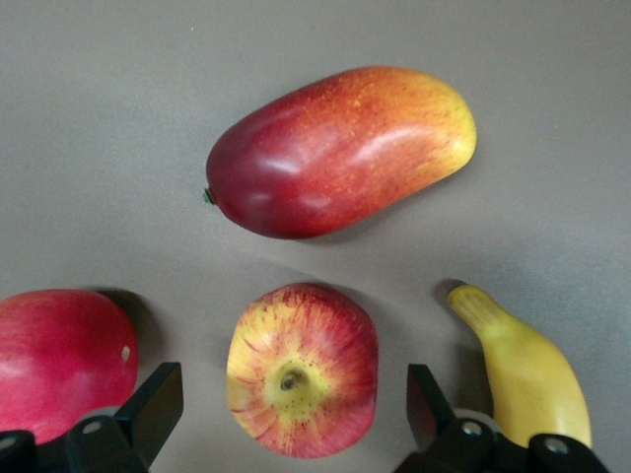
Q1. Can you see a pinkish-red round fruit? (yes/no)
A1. Yes

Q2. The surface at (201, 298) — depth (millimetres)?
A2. 217mm

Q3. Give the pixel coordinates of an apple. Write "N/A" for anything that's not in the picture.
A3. (301, 369)

